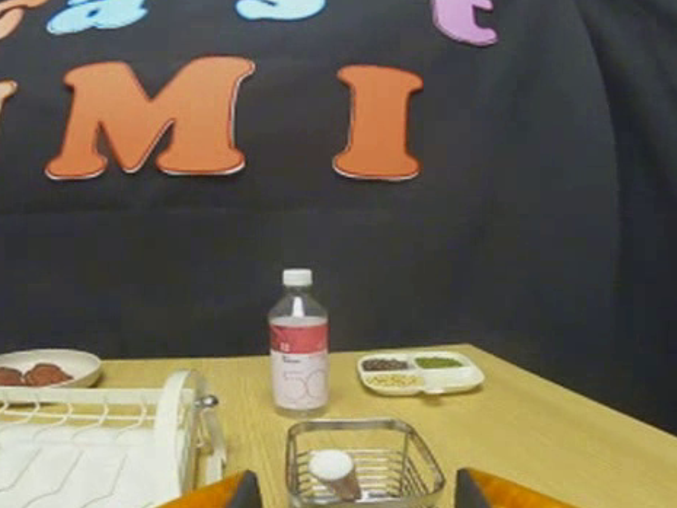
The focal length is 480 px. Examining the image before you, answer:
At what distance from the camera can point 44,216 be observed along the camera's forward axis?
2.315 feet

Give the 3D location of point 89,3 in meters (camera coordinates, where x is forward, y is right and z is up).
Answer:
(0.702, -0.468, 0.574)

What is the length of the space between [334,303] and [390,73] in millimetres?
486

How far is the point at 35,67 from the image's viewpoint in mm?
689

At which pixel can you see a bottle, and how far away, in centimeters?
(299,342), 46.6 centimeters

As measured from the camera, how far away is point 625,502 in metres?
0.257

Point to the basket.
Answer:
(366, 501)

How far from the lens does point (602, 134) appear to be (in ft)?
2.786

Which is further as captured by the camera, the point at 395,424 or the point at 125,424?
the point at 125,424

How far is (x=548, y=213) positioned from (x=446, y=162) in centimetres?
22.7

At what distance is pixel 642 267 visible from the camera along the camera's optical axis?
2.586 feet

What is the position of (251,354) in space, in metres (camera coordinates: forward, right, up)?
(0.780, -0.149, -0.193)

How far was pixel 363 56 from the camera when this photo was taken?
2.623 ft

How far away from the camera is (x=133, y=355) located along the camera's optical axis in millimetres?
743

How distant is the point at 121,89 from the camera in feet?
2.373

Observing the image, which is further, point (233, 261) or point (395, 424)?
point (233, 261)

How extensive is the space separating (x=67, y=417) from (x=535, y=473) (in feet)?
1.449

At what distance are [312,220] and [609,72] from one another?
28.30 inches

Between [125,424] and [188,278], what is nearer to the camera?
[125,424]
